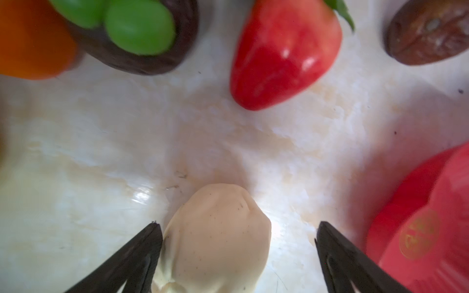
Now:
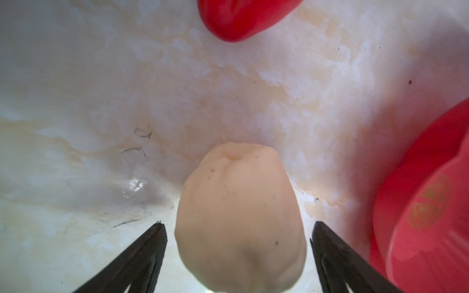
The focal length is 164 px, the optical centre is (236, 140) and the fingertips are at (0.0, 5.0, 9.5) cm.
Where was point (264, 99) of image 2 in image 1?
[275, 148]
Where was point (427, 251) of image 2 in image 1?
[421, 280]
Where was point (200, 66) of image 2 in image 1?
[227, 125]
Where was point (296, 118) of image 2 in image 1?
[300, 163]
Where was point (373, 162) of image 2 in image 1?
[366, 198]
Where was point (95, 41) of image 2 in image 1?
[153, 110]
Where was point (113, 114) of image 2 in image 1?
[160, 161]
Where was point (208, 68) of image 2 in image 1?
[233, 126]
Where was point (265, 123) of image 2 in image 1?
[275, 167]
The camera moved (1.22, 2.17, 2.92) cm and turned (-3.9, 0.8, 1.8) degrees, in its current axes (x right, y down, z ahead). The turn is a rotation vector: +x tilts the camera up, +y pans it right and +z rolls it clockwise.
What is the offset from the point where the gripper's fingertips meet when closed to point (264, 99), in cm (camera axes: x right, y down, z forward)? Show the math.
In image 1: (275, 148)
Lens distortion: small, but non-square pixels can throw off triangulation
Estimated depth ≈ 11.1 cm
Right of the camera ≈ 1.9 cm
Down from the camera ≈ -2.6 cm
Offset = (right, down, depth) - fingertips = (1.9, -2.6, 11.1) - (0.0, 5.0, 9.5) = (1.9, -7.6, 1.6) cm
Between the fingers? no
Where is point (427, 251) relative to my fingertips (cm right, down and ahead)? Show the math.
In image 1: (421, 280)
Lens distortion: small
Without the rotation = (421, 280) rotated by (3.9, -0.8, -1.8) degrees = (410, 255)
Parallax in x = 410 - 427 = -17 px
Pixels from centre = 410 - 236 = 174 px
Depth = (focal length · move right - pixels from centre · move ahead) / parallax = (164 · 1.22 - 174 · 2.92) / (-17) = (200.08 - 508.08) / (-17) = -308 / (-17) = 18.1 cm
Right of the camera ≈ 21.2 cm
Down from the camera ≈ 11.6 cm
Offset = (right, down, depth) - fingertips = (21.2, 11.6, 18.1) - (0.0, 5.0, 9.5) = (21.2, 6.6, 8.6) cm
Between the fingers? no
